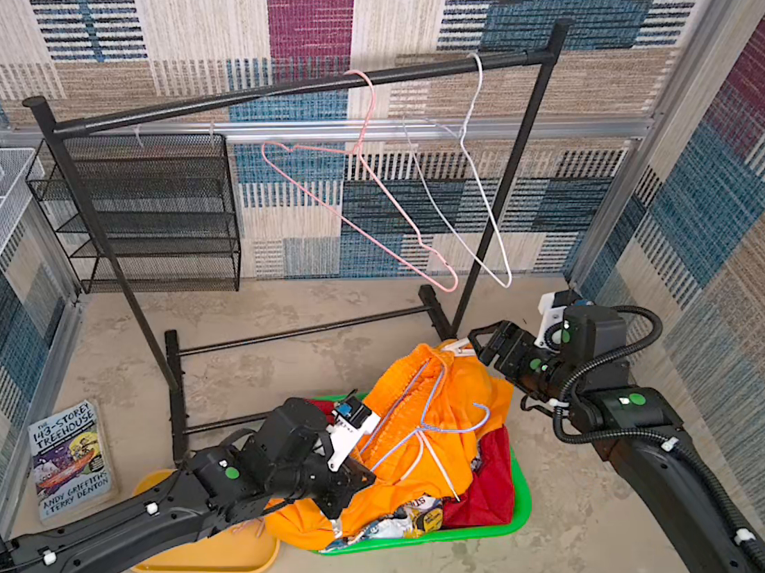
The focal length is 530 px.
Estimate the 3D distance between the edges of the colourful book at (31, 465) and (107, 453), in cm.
14.0
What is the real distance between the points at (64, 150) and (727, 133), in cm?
95.9
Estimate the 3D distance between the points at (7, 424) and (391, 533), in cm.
72.7
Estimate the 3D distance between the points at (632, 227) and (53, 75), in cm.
111.7
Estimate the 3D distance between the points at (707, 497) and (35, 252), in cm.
119.1
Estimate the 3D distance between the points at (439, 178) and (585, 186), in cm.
30.9
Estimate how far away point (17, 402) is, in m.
1.040
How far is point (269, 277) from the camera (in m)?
1.264
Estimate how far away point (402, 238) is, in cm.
119.1
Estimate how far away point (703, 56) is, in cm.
85.2
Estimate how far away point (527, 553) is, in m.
0.851
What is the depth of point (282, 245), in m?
1.197
